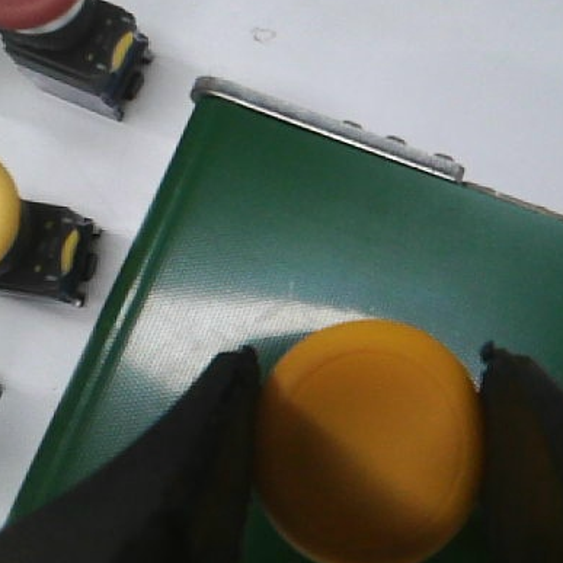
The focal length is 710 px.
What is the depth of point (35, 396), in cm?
24.5
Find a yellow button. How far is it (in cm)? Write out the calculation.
Position in the image: (367, 421)
Opposite edges: (256, 447), (482, 447)
Span in the image = 482 - 256 = 226 px
True span ≈ 3.8 cm
Depth = focal length * true span / span in the image = 710 * 3.8 / 226 = 11.9 cm
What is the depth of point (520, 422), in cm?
10.6
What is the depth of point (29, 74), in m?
0.248
